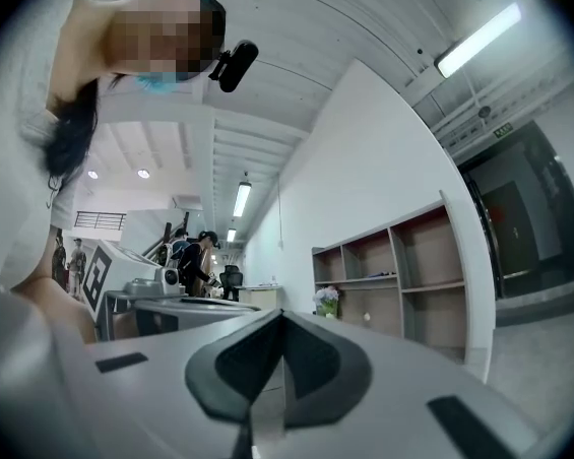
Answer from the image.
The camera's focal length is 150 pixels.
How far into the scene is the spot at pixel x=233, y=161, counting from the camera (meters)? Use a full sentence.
The range from the camera to the spot at pixel x=233, y=161 is 2.28 meters.
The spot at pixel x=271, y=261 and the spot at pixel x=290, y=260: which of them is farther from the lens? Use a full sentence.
Of the spot at pixel x=271, y=261 and the spot at pixel x=290, y=260, the more remote from the camera is the spot at pixel x=271, y=261.
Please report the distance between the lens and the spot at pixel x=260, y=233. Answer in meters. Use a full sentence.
The camera sees the spot at pixel x=260, y=233 at a depth of 3.29 meters.
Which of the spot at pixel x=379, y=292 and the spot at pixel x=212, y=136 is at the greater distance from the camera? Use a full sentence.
Comparing the spot at pixel x=212, y=136 and the spot at pixel x=379, y=292, the more distant object is the spot at pixel x=212, y=136.
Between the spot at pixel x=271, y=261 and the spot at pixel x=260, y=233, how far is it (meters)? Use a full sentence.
The straight-line distance between the spot at pixel x=260, y=233 and the spot at pixel x=271, y=261 is 1.02 meters.
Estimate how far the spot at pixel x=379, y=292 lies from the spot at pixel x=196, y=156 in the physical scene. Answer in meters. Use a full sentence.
The estimated distance from the spot at pixel x=379, y=292 to the spot at pixel x=196, y=156 is 2.44 meters.
